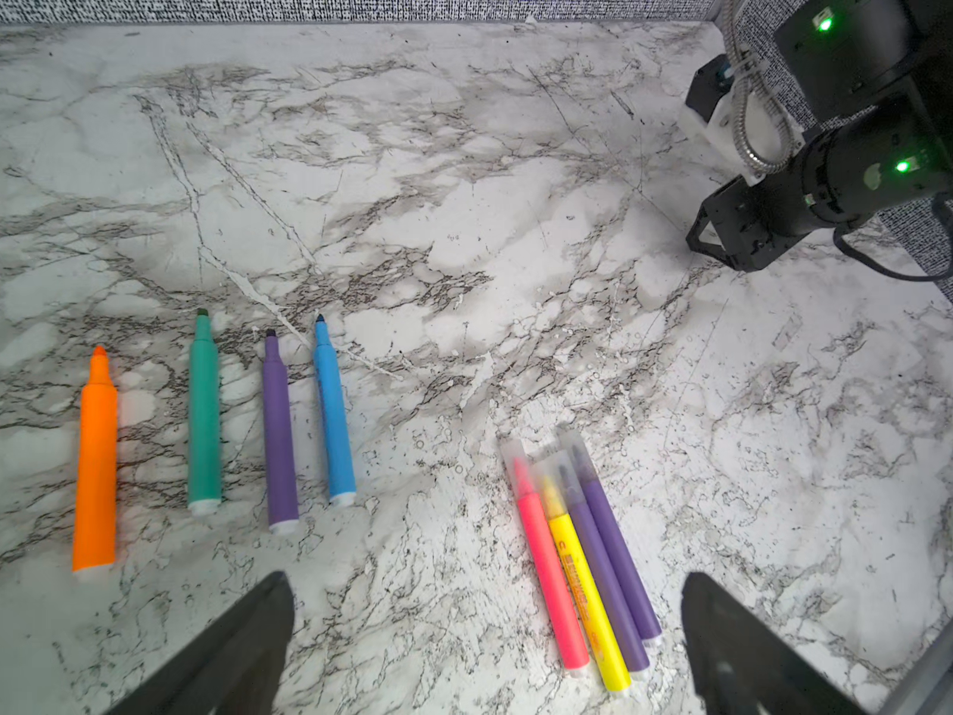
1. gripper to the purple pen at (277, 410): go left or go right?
Left
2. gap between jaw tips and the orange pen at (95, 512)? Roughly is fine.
23 cm
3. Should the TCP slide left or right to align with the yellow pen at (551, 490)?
Right
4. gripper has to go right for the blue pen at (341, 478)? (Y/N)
N
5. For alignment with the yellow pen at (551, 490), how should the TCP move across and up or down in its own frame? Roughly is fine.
Right 5 cm; down 10 cm
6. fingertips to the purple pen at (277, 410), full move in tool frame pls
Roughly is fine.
Left 13 cm; down 5 cm; forward 14 cm
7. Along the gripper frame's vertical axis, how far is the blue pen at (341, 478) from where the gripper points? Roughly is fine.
Down 7 cm
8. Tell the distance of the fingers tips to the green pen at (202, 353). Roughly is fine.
24 cm
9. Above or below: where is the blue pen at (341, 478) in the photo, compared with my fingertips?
Above
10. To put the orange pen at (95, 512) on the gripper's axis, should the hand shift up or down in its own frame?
Down
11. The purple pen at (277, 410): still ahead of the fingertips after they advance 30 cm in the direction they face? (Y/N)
N
